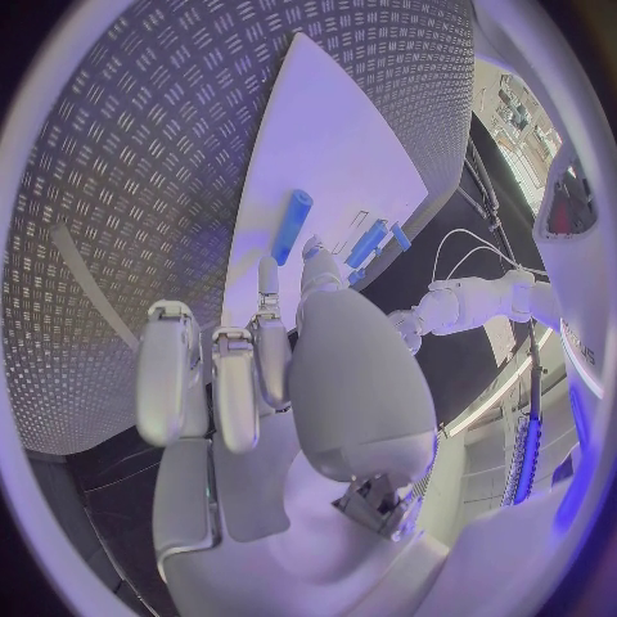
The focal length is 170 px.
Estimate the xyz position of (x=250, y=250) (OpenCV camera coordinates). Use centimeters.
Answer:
(-4.2, -3.8, 13.3)

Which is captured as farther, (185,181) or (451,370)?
(451,370)

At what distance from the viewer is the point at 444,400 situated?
2.855 feet

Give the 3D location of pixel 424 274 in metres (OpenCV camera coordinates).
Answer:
(0.596, -0.132, 0.716)

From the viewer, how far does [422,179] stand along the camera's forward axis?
0.22 m

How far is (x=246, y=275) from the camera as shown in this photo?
155 mm

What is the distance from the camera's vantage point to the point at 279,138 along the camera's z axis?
7.9cm

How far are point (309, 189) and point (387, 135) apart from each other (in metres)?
0.09

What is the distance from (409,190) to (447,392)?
118.4 cm

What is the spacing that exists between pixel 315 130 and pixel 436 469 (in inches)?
98.08

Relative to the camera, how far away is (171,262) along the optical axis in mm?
98

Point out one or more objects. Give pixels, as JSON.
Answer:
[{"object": "cylinder", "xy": [291, 228]}]

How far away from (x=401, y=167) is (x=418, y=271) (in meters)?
0.74

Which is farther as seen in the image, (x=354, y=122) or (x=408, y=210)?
(x=408, y=210)

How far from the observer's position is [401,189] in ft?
0.65

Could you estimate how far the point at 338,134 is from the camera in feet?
0.30

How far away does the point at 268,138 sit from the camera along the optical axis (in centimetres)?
7.6

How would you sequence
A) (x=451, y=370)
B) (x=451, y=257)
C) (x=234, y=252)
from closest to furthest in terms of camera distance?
(x=234, y=252)
(x=451, y=257)
(x=451, y=370)
